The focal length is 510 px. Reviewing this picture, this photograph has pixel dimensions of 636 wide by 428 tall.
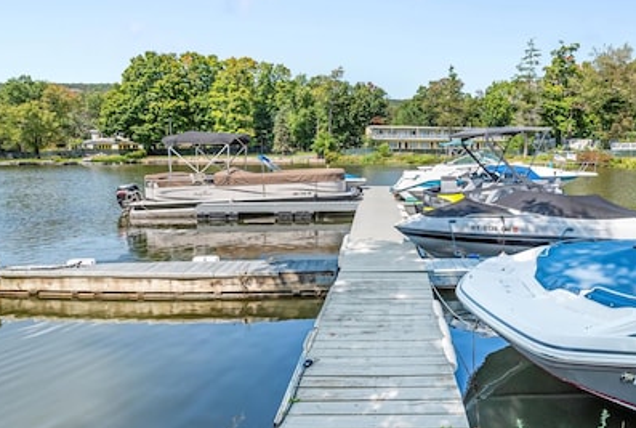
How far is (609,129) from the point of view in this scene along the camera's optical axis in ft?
177

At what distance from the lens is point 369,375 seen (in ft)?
17.3

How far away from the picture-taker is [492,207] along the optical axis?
1101 centimetres

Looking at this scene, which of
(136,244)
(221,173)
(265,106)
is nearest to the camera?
(136,244)

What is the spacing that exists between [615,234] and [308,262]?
6425mm

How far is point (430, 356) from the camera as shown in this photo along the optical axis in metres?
5.62

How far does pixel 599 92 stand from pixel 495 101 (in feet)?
47.9

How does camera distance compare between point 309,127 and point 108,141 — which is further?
point 108,141

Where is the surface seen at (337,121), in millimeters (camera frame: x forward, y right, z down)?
(60065, 2417, -11105)

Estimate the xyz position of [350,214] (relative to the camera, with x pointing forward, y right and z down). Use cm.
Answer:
(1977, 130, -3)

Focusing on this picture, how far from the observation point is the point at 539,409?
5.70 meters

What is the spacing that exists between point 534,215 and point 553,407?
5.77 metres

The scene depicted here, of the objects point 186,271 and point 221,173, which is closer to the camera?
point 186,271

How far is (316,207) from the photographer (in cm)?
1943

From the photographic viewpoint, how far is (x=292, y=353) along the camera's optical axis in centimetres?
795

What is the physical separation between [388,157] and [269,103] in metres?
21.6

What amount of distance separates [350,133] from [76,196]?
38177mm

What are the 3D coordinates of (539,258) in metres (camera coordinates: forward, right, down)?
(6.21, 2.80, 0.57)

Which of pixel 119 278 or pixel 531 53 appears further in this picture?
pixel 531 53

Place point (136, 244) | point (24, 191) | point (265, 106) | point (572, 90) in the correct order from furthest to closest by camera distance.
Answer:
point (265, 106) → point (572, 90) → point (24, 191) → point (136, 244)

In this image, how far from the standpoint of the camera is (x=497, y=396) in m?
6.08

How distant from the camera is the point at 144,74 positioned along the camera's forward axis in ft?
203

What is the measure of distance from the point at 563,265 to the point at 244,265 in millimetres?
6754
